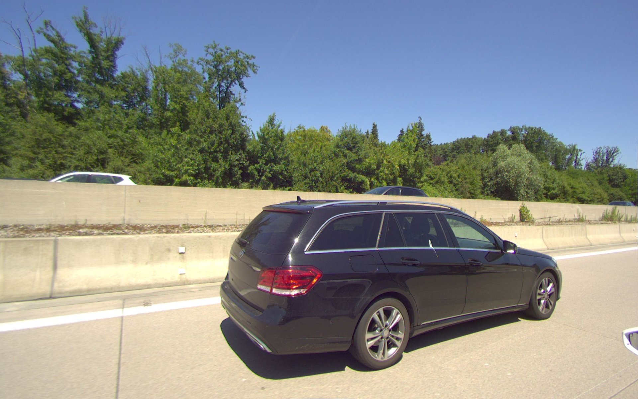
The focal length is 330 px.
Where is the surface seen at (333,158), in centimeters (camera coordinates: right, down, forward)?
(133, -464, 3624)

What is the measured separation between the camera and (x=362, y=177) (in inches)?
1429

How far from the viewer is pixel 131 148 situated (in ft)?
91.7

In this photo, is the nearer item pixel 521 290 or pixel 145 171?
pixel 521 290

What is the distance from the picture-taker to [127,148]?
28694 millimetres

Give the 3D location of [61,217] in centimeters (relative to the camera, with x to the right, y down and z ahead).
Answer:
(-536, 31, 675)

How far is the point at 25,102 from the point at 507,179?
245 feet

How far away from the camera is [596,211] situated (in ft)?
65.3

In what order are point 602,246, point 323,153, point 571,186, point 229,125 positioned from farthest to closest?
point 571,186
point 323,153
point 229,125
point 602,246

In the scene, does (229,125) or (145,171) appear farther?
(229,125)

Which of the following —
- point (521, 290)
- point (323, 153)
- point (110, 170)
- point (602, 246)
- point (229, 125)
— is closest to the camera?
point (521, 290)

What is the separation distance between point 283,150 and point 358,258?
3116 cm

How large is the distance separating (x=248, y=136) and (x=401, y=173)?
66.3ft

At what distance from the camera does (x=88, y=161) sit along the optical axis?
2512 cm

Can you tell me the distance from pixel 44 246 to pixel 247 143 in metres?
27.7

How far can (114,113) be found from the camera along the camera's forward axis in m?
28.2

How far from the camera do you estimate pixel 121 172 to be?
1031 inches

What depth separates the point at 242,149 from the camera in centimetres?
3201

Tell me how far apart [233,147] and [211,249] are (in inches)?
1191

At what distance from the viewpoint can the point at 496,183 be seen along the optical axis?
175 ft

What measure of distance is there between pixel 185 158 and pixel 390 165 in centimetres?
2578

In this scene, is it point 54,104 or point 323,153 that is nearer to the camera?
point 323,153

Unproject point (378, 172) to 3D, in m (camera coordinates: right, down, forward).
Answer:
(6.44, -3.20, 37.09)
